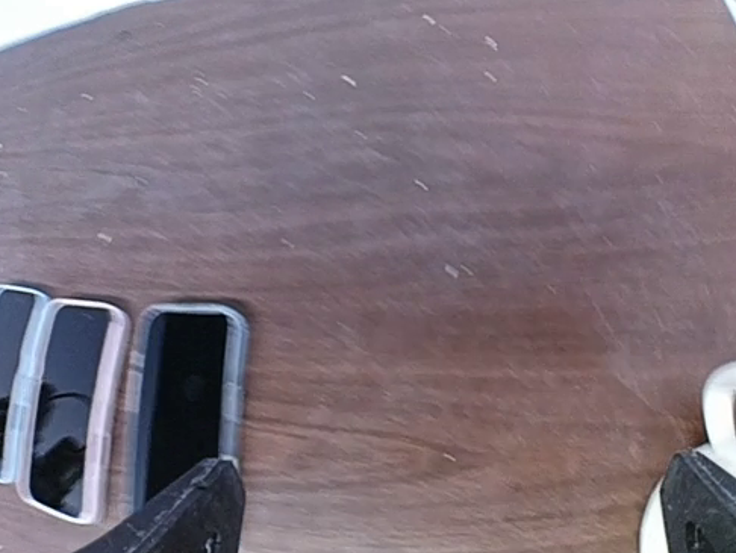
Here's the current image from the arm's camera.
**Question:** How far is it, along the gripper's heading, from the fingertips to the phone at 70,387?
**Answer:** Approx. 13.9 cm

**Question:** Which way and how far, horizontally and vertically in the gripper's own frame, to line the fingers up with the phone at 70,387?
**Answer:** Left 25.3 cm, then down 12.4 cm

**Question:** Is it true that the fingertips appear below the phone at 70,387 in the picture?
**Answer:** Yes

